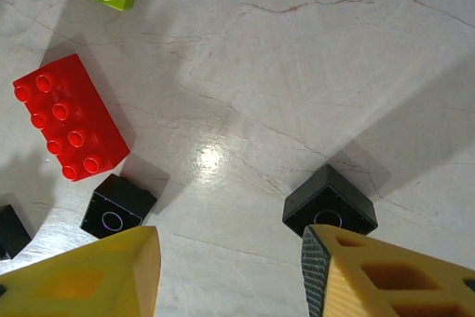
> To line up with the gripper, should the red lego at (69, 116) travel right or left across the picture?
Right.
> Which way along the image's horizontal axis does the black cube at (330, 204) need to go to meet the red lego at (69, 116)? Reply with left or right.
Left.
> On the screen, to get to the black cube at (330, 204), which vertical direction does the red lego at (69, 116) need to take?
Down.
> Can you tell me whether moving the gripper 14 cm forward would bring its fingertips beyond the red lego at (69, 116)?
Yes.
> Would the fingertips go beyond being level with the black cube at (330, 204) if the gripper moved 10 cm the way it points?
Yes.
